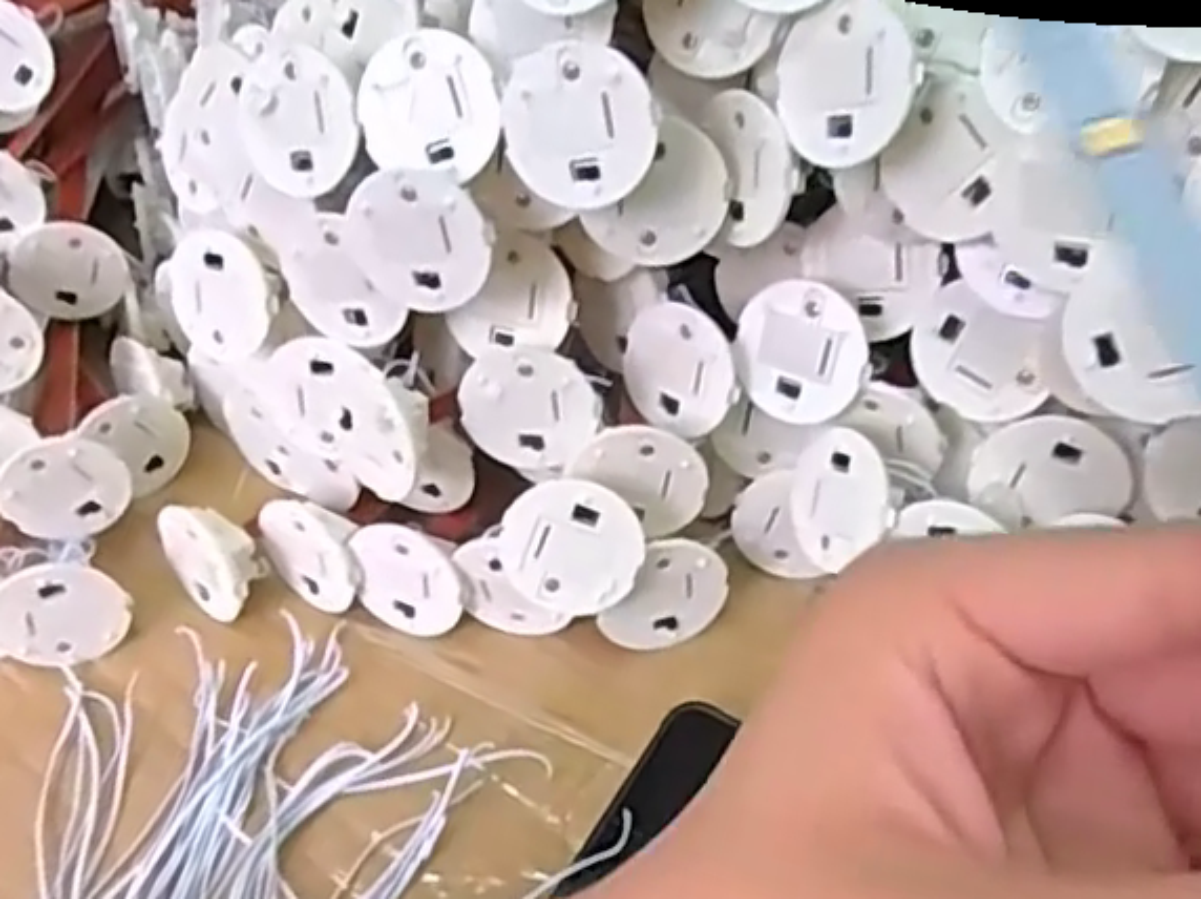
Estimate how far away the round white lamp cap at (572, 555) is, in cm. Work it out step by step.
Endpoints: (498, 545), (645, 545)
Physical size ~ 4.0 cm
Size in pixels = 645 - 498 = 147 px
Focal length ~ 1190 px
Distance = focal length * physical size / size in pixels = 1190 * 4.0 / 147 = 32.4 cm
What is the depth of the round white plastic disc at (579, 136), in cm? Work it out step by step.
Endpoints: (579, 39), (579, 212)
Physical size ~ 4.2 cm
Size in pixels = 212 - 39 = 173 px
Distance = focal length * physical size / size in pixels = 1190 * 4.2 / 173 = 28.9 cm
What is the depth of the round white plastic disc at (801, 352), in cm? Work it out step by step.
Endpoints: (801, 278), (801, 425)
Physical size ~ 4.0 cm
Size in pixels = 425 - 278 = 147 px
Distance = focal length * physical size / size in pixels = 1190 * 4.0 / 147 = 32.4 cm
